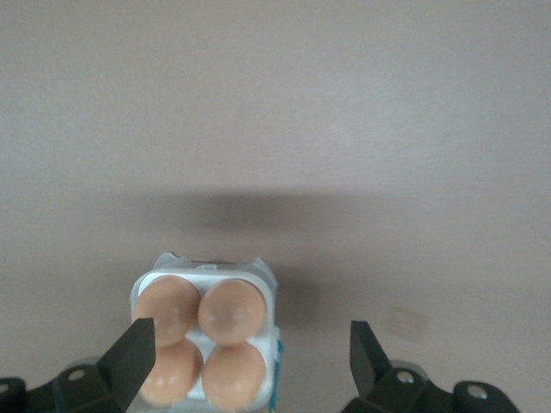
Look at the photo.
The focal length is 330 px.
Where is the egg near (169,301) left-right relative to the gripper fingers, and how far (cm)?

Left 5.9 cm

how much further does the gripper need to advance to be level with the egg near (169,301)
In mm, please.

50 mm

